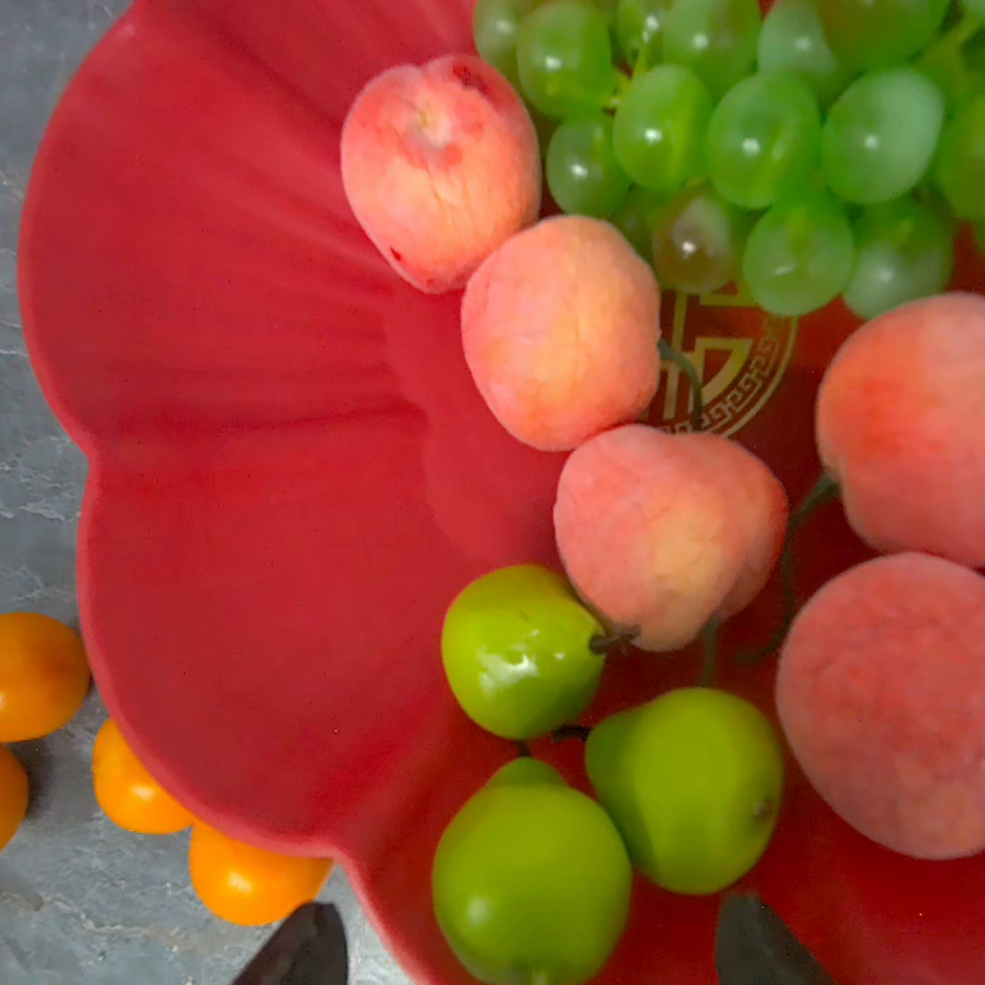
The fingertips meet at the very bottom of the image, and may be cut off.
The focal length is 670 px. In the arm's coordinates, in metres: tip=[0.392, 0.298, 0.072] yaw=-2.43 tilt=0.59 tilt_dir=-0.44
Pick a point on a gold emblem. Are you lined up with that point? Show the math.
Gold emblem: pixel (737, 374)
Going straight down, the gripper lands at: (532, 934)
Offset right in the image ≈ 0.032 m
Offset up in the image ≈ 0.091 m
Image right, in the arm's axes = (cos(yaw), sin(yaw)) = (cos(-2.43), sin(-2.43)) = (-0.757, -0.653)
Image up, in the arm's axes = (-sin(yaw), cos(yaw)) = (0.653, -0.757)
Move = offset right * image right + offset up * image up = 0.032 * (-0.757, -0.653) + 0.091 * (0.653, -0.757) = (0.035, -0.090) m
Target = tip + move = (0.392, 0.298) + (0.035, -0.090) = (0.427, 0.208) m
Length of the move = sqrt(0.035^2 + (-0.090)^2) = 0.097 m
Lined up (within 0.02 m)? 0.097 >= 0.02, so no
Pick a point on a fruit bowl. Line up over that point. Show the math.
Fruit bowl: pixel (216, 374)
Going straight down, the gripper lands at: (532, 934)
Offset right in the image ≈ -0.080 m
Offset up in the image ≈ 0.091 m
Image right, in the arm's axes = (cos(yaw), sin(yaw)) = (cos(-2.43), sin(-2.43)) = (-0.757, -0.653)
Image up, in the arm's axes = (-sin(yaw), cos(yaw)) = (0.653, -0.757)
Move = offset right * image right + offset up * image up = -0.080 * (-0.757, -0.653) + 0.091 * (0.653, -0.757) = (0.120, -0.017) m
Target = tip + move = (0.392, 0.298) + (0.120, -0.017) = (0.512, 0.281) m
Length of the move = sqrt(0.120^2 + (-0.017)^2) = 0.121 m
Lined up to begin with (within 0.02 m)? 0.121 >= 0.02, so no
